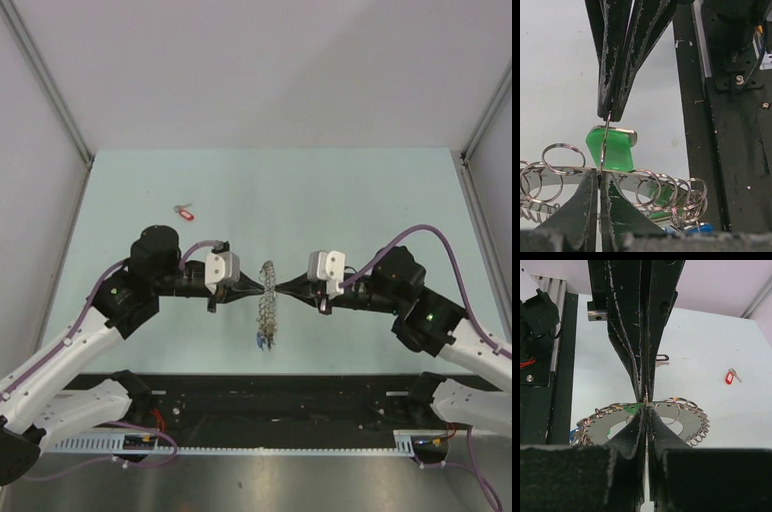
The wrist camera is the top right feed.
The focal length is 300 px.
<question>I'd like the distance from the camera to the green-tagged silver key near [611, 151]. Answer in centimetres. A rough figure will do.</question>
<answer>17 cm</answer>
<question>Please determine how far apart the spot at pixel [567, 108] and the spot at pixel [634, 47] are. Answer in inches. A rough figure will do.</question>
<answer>15 in</answer>
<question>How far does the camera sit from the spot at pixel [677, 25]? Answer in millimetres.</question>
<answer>576 mm</answer>
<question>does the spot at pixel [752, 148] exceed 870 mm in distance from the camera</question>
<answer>no</answer>
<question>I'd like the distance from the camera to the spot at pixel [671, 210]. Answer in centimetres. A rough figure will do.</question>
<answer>21 cm</answer>
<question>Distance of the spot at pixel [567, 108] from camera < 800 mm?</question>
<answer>yes</answer>
